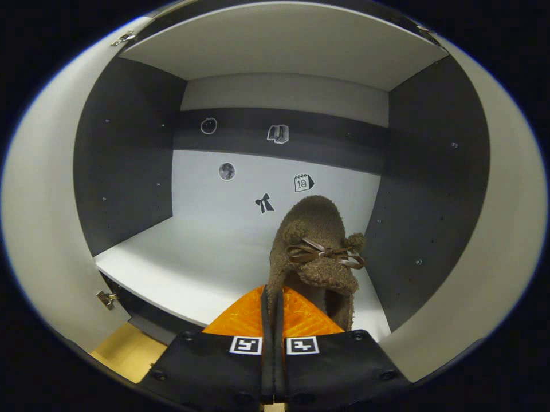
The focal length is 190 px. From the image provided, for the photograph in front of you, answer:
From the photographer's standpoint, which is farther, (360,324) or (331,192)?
(331,192)

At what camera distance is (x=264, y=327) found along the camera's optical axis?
79 mm

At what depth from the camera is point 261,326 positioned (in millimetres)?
81

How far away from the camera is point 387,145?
320mm

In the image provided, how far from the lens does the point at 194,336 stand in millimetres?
58

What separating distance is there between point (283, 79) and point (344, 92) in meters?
0.143

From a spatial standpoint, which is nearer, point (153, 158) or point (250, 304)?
point (250, 304)

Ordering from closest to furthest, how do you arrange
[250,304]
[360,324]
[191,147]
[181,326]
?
[250,304] → [360,324] → [181,326] → [191,147]

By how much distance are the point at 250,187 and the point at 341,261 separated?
1.105 ft

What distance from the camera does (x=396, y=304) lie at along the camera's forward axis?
0.569 ft

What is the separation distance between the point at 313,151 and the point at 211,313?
1.273 feet

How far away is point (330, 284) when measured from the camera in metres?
0.108

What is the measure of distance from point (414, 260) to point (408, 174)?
0.500ft

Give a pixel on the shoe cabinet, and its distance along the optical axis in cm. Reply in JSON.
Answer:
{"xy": [226, 257], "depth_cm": 34.7}

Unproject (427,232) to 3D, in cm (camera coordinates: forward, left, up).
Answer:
(16.4, -18.6, -3.4)

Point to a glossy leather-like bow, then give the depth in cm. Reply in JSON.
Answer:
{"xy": [325, 253], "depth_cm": 12.4}

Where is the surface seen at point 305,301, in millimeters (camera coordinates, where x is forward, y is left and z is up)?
(109, -22, -75)

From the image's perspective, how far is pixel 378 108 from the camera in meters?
0.316

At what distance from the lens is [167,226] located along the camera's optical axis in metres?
0.417
